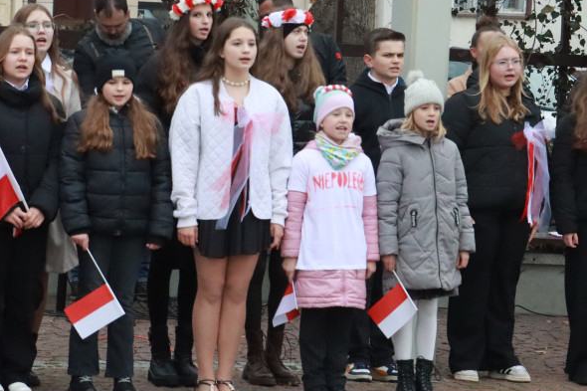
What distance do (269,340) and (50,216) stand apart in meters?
2.07

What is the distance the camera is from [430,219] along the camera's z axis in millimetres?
14790

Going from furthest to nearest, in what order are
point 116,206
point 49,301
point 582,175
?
1. point 49,301
2. point 582,175
3. point 116,206

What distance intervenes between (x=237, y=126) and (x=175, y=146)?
1.12ft

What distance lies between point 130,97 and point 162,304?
1.59 meters

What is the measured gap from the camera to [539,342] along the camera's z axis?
19314 mm

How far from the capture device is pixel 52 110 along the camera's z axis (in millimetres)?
14331

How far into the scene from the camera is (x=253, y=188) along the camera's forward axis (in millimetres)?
14259

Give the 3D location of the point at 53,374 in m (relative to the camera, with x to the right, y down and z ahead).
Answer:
(-1.37, 1.02, 15.48)

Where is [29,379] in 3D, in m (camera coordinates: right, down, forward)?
(-1.41, 0.98, 14.52)

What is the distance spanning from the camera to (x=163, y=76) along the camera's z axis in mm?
15469

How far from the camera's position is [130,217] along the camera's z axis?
46.2 feet

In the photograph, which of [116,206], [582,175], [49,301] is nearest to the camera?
[116,206]

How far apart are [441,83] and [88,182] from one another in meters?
6.14

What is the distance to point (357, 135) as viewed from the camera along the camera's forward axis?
15705mm

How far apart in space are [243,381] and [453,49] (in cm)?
841

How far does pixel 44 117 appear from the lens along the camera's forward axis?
46.8 feet

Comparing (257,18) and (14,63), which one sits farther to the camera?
(257,18)

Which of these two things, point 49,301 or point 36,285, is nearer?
point 36,285

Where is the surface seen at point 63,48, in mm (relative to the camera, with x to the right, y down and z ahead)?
(-1907, -1219, 22453)

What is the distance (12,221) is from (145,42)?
326 cm

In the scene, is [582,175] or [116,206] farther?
[582,175]

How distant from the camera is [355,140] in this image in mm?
14606
